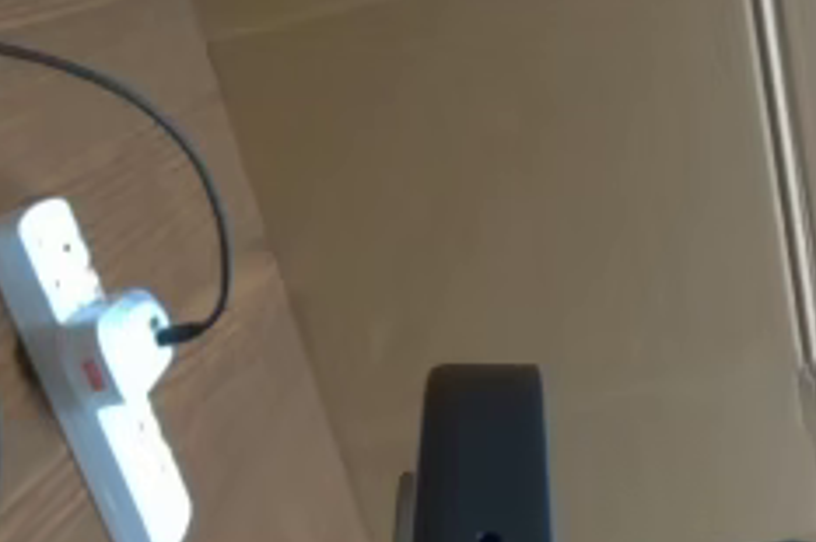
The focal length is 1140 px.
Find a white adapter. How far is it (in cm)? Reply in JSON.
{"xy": [103, 358], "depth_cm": 57.1}
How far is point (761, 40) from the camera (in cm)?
88.1
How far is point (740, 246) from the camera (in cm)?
95.1
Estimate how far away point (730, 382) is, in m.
1.003
